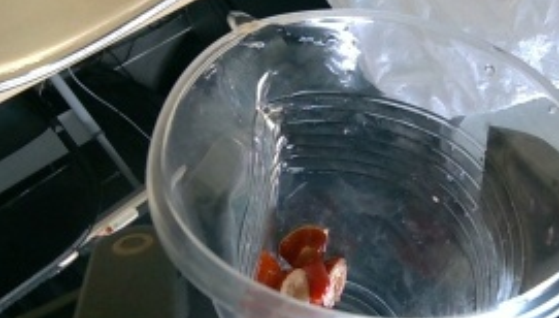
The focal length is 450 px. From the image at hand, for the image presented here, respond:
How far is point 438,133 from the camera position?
5.74 inches

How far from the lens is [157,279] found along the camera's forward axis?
6.7cm

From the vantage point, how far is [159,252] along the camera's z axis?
7.3cm

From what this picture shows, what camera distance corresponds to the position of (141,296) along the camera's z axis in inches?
2.53

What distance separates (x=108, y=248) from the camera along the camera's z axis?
74 mm

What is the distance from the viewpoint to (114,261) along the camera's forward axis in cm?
7.1

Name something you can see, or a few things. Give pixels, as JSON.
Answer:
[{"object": "cup", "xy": [384, 193]}]
